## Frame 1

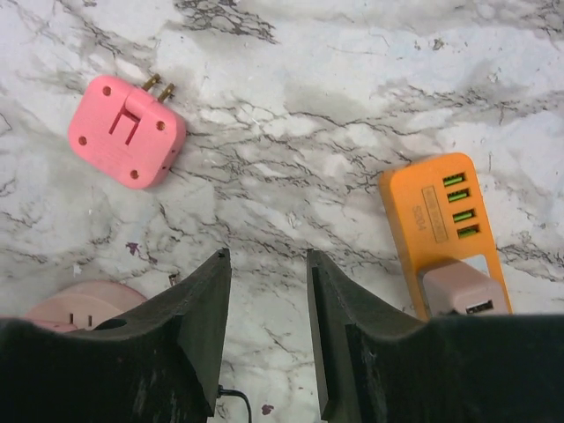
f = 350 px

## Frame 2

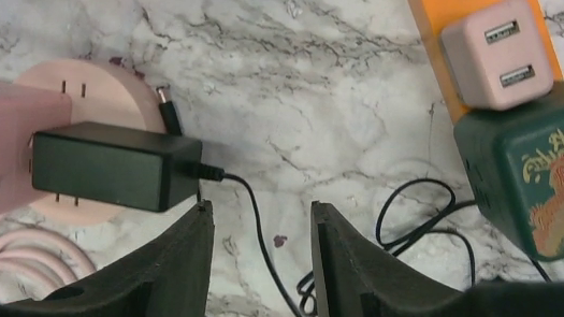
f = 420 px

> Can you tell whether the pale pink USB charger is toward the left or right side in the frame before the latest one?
left
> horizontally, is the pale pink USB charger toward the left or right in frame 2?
right
